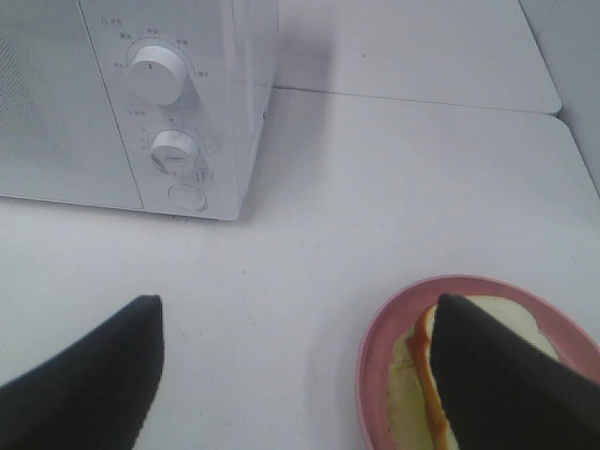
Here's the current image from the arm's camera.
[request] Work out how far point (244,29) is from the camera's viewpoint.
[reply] 0.373 metres
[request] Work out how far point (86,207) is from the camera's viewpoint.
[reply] 0.483 metres
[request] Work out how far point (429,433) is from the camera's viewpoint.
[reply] 0.329 metres
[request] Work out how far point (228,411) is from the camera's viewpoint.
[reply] 0.362 metres
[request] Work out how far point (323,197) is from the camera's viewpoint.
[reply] 0.507 metres
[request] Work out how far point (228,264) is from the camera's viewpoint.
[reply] 0.447 metres
